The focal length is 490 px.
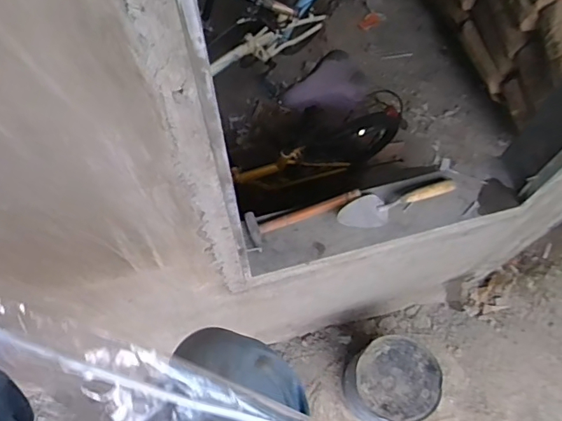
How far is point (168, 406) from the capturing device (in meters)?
0.35

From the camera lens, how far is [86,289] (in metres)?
0.90

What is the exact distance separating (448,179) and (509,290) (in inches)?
40.50

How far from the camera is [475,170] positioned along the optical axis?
123.3 cm

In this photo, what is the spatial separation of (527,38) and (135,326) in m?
1.76

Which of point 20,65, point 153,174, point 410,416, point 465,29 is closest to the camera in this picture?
point 20,65

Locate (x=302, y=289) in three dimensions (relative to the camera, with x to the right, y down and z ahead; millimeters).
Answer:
(57, 210, 1311)

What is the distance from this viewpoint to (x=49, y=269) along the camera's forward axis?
769mm

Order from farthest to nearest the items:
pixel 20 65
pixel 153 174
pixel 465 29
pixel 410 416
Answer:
pixel 465 29, pixel 410 416, pixel 153 174, pixel 20 65

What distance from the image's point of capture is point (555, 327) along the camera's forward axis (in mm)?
1950

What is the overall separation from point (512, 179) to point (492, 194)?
5.4 cm

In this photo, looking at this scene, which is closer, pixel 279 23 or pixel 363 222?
pixel 363 222

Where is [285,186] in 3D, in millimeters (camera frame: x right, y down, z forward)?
(16, -93, 1911)

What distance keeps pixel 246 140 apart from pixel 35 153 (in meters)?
1.81

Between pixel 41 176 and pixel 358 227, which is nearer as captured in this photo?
pixel 41 176

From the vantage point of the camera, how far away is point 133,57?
425mm

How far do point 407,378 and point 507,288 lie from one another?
0.68 meters

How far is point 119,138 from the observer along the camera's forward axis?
0.52 metres

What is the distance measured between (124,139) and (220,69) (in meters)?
1.36

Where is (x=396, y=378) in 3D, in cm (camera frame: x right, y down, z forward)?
(37.0, 53.7, 158.3)

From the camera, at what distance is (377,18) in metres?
2.53

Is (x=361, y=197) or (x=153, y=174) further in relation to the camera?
(x=361, y=197)

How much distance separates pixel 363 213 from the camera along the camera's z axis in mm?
1142
